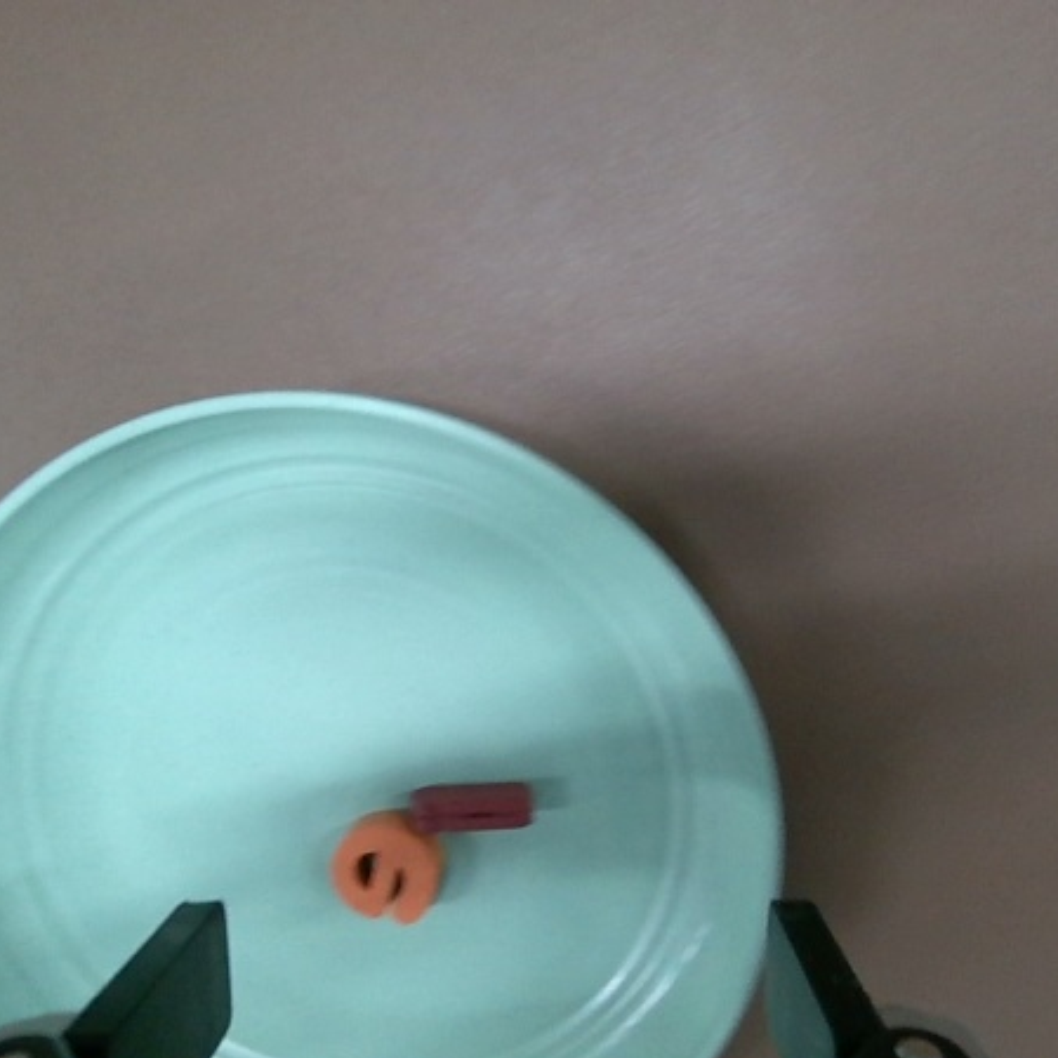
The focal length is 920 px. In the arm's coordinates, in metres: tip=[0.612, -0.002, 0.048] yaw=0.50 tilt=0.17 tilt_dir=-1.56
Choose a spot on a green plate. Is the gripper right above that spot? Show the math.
Green plate: pixel (260, 613)
Going straight down, the gripper lands at: (528, 805)
Offset right in the picture ≈ -0.060 m
Offset up in the picture ≈ 0.044 m
Picture right, in the arm's axes = (cos(yaw), sin(yaw)) = (cos(0.50), sin(0.50)) = (0.878, 0.479)
Picture up, in the arm's axes = (-sin(yaw), cos(yaw)) = (-0.479, 0.878)
Move = offset right * picture right + offset up * picture up = -0.060 * (0.878, 0.479) + 0.044 * (-0.479, 0.878) = (-0.074, 0.010) m
New position = tip + move = (0.612, -0.002) + (-0.074, 0.010) = (0.538, 0.008) m
Length of the move = sqrt((-0.074)^2 + 0.010^2) = 0.075 m
Lined up (within 0.02 m)? 0.075 >= 0.02, so no
